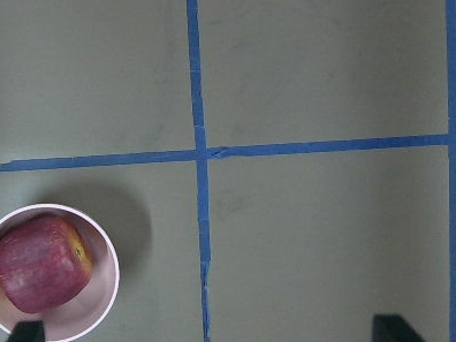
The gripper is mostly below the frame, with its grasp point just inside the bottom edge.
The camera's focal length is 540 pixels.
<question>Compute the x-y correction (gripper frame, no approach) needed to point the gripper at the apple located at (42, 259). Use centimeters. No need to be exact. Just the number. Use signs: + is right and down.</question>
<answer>(-11, 7)</answer>
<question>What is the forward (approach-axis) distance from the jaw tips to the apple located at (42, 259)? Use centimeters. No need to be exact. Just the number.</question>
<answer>27</answer>
